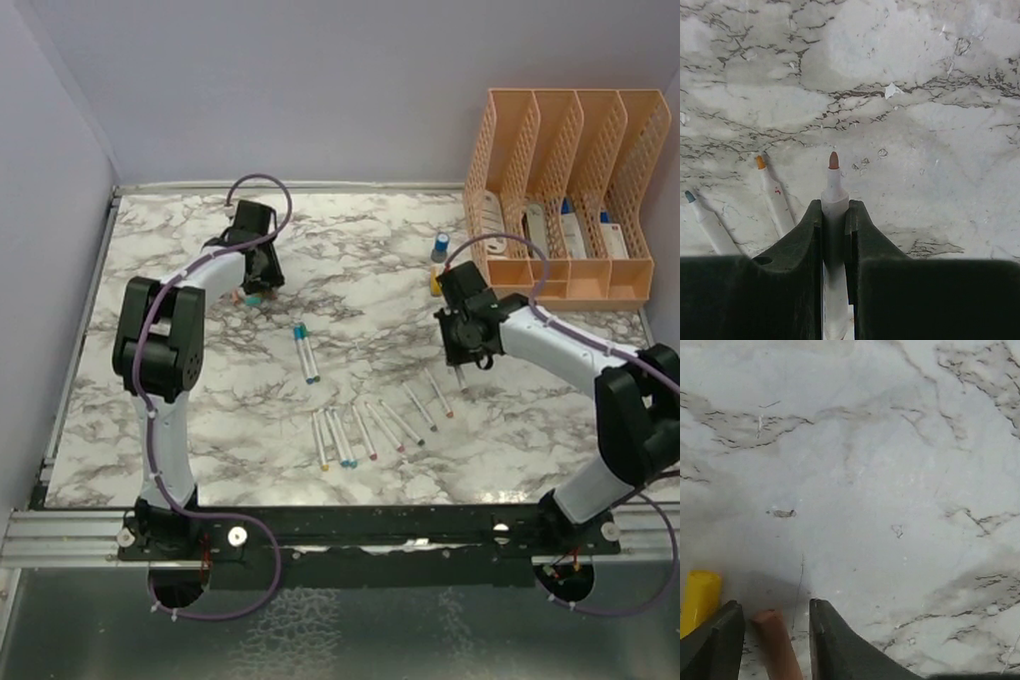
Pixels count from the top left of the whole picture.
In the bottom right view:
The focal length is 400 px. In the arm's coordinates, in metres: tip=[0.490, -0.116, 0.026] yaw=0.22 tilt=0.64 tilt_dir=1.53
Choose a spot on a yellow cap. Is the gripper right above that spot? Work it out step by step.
Yellow cap: at (700, 600)
Where the gripper would land: (773, 603)
Error right in the picture ≈ -0.027 m
Error up in the picture ≈ 0.006 m
Picture right, in the arm's axes = (cos(yaw), sin(yaw)) = (cos(0.22), sin(0.22)) = (0.976, 0.218)
Picture up, in the arm's axes = (-sin(yaw), cos(yaw)) = (-0.218, 0.976)
Move = error right × picture right + error up × picture up = -0.027 × (0.976, 0.218) + 0.006 × (-0.218, 0.976) = (-0.028, 0.000) m
New position = tip + move = (0.490, -0.116) + (-0.028, 0.000) = (0.462, -0.116) m
Length of the move = √((-0.028)² + 0.000²) = 0.028 m
Lined up (within 0.02 m)? 0.028 ≥ 0.02, so no
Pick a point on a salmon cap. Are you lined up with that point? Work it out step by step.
Salmon cap: at (780, 657)
Where the gripper would land: (773, 603)
Error right in the picture ≈ 0.001 m
Error up in the picture ≈ -0.020 m
Picture right, in the arm's axes = (cos(yaw), sin(yaw)) = (cos(0.22), sin(0.22)) = (0.976, 0.218)
Picture up, in the arm's axes = (-sin(yaw), cos(yaw)) = (-0.218, 0.976)
Move = error right × picture right + error up × picture up = 0.001 × (0.976, 0.218) + (-0.020) × (-0.218, 0.976) = (0.005, -0.019) m
New position = tip + move = (0.490, -0.116) + (0.005, -0.019) = (0.495, -0.135) m
Length of the move = √(0.005² + (-0.019)²) = 0.01965 m
Lined up (within 0.02 m)? 0.01965 < 0.02, so yes
